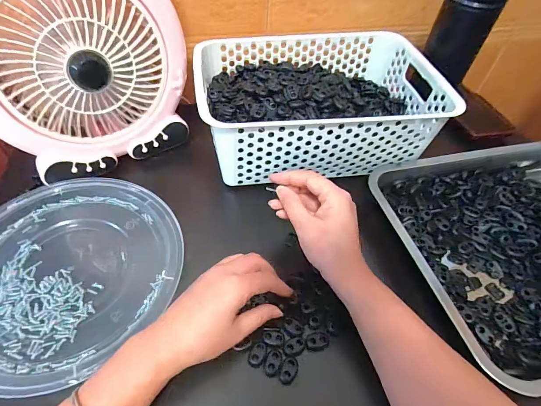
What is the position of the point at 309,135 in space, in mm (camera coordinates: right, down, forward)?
(45, -78, 375)

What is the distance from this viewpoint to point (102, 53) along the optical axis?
14.10 inches

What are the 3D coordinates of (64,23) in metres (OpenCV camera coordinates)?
(-0.217, -0.189, 0.326)

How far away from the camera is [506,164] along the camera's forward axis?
0.483 meters

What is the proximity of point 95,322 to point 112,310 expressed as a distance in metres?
0.017

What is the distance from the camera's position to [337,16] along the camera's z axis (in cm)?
56.6

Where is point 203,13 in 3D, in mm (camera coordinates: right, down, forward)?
(-104, -291, 488)

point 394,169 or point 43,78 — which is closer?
point 43,78

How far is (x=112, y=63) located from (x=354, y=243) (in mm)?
339

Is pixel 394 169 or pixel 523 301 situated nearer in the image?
pixel 523 301

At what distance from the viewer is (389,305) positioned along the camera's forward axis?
0.280m

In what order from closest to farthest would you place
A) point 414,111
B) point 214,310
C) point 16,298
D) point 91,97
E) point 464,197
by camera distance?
point 214,310, point 16,298, point 91,97, point 464,197, point 414,111

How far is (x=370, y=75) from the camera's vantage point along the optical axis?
55.6 centimetres

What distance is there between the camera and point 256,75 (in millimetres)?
469

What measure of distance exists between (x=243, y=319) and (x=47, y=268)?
0.222 metres

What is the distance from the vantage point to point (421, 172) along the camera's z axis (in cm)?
44.3

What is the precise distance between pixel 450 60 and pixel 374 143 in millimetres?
218

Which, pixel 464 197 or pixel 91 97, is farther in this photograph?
pixel 464 197

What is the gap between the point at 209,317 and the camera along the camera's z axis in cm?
25.6

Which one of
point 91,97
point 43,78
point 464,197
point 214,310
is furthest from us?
point 464,197

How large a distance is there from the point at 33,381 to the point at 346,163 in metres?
0.400

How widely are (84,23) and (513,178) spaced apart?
59.4cm

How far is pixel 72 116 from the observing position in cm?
37.6
